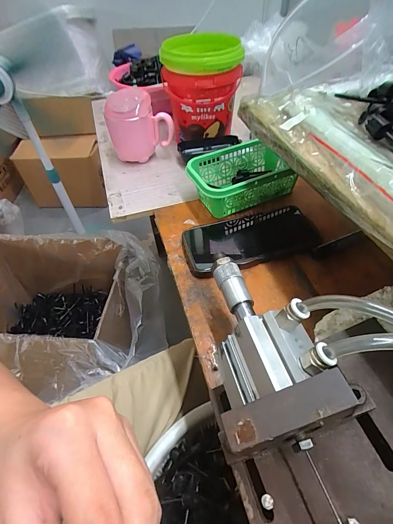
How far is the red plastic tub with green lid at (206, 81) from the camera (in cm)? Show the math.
Opposite edges: (201, 32), (201, 138)
Physical size ≈ 18.9 cm
Size in the image = 138 - 32 = 106 px
Focal length ≈ 280 px
Distance from the camera = focal length * physical size / size in the image = 280 * 18.9 / 106 = 49.9 cm
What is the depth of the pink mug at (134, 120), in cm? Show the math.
Opposite edges: (139, 88), (139, 163)
Physical size ≈ 13.2 cm
Size in the image = 163 - 88 = 75 px
Distance from the camera = focal length * physical size / size in the image = 280 * 13.2 / 75 = 49.3 cm
